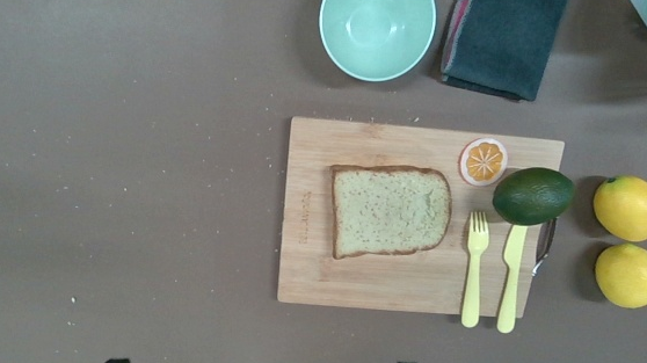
How wide is the orange slice where the fingers would close on it (inches)?

2 inches.

Find the distance between the cutting board seen at (x=422, y=282) and the orange slice seen at (x=484, y=160). Measure in inches.

7 inches.

